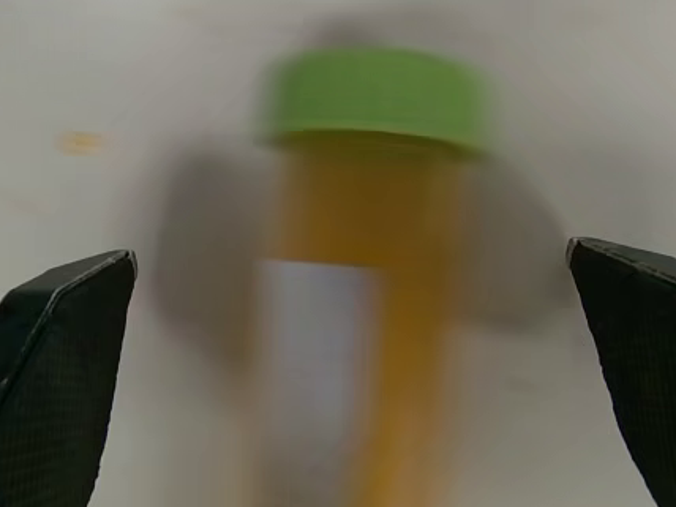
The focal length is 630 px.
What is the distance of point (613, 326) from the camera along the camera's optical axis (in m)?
0.09

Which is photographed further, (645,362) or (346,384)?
(346,384)

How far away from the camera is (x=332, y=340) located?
0.10 metres

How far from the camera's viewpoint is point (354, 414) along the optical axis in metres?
0.10

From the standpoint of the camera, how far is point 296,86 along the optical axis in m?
0.09

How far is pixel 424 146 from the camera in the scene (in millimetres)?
95

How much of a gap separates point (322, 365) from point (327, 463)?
15 millimetres

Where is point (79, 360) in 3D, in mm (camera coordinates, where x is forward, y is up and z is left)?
(76, -13, 32)

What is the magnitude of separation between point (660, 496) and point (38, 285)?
0.264 ft

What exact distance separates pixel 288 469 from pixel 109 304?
1.58 inches

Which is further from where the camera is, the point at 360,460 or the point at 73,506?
the point at 360,460

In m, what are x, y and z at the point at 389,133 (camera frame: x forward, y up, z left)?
(0.090, 0.017, -0.008)

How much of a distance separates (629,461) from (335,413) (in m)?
0.04

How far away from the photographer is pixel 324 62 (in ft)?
0.29

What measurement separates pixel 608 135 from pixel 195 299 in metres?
0.08

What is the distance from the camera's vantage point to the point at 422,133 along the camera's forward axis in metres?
0.09

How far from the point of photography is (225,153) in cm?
11.7

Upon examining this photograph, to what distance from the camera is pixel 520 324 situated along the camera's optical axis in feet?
0.34

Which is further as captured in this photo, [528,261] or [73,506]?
[528,261]

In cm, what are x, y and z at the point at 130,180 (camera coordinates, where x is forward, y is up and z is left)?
(11.9, 1.4, 4.0)

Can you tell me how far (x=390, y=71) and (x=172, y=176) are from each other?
0.166 ft
